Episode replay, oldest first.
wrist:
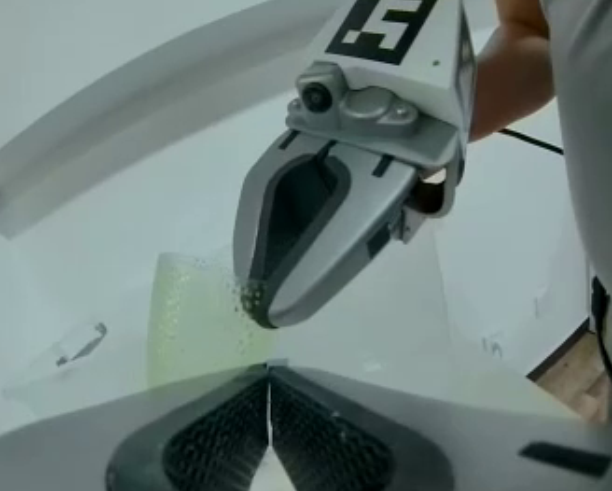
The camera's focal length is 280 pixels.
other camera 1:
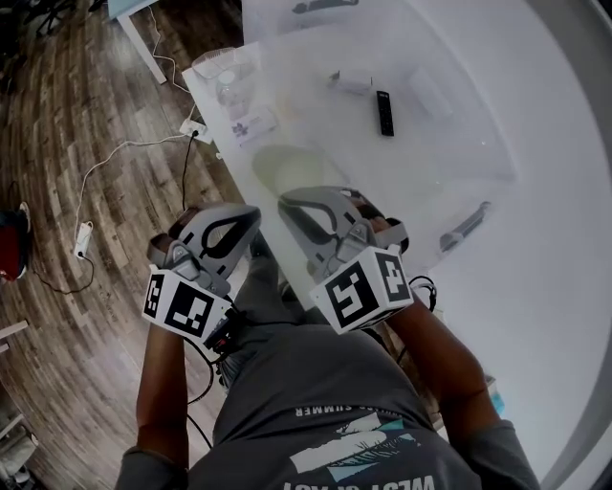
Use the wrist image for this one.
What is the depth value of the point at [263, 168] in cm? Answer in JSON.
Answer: {"result_cm": 16.4}
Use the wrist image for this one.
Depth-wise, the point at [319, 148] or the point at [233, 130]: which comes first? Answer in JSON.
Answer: {"result": "point at [319, 148]"}
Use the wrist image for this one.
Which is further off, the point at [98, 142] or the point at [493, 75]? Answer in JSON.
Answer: {"result": "point at [98, 142]"}
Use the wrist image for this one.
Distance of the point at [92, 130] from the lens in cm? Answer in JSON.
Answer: {"result_cm": 54.3}
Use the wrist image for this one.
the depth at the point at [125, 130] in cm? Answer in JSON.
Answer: {"result_cm": 56.2}
